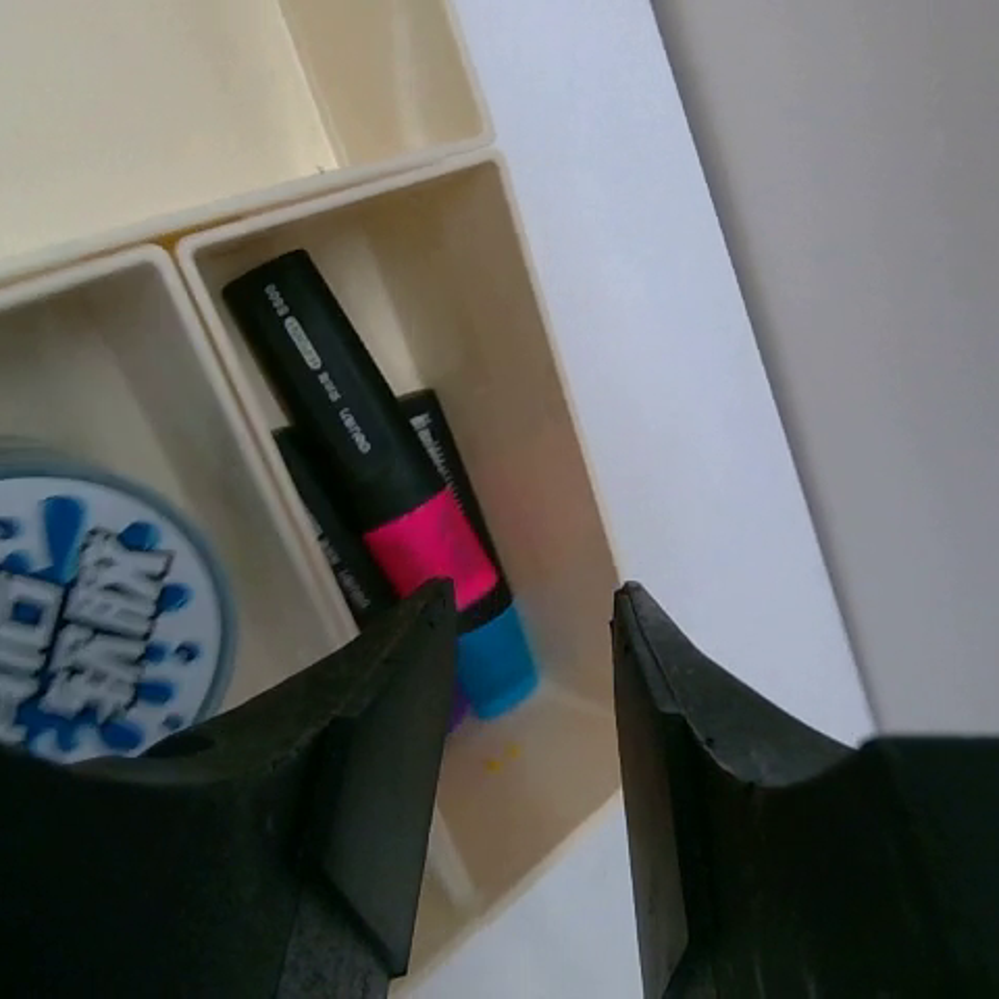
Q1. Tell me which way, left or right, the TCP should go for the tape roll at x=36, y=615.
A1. left

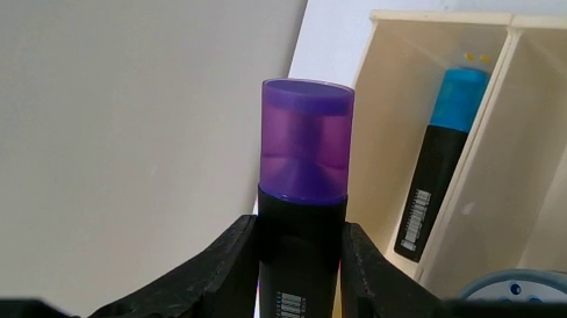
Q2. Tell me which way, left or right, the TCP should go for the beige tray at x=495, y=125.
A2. right

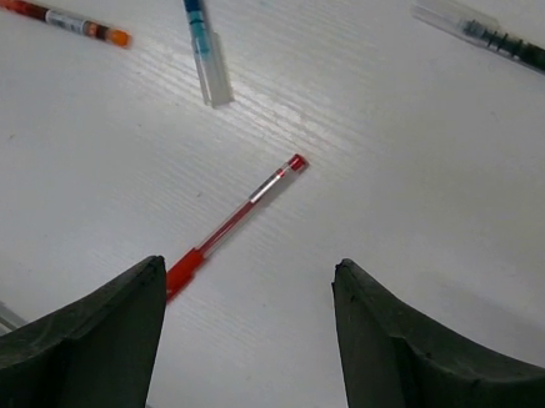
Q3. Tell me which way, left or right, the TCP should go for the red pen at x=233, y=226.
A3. left

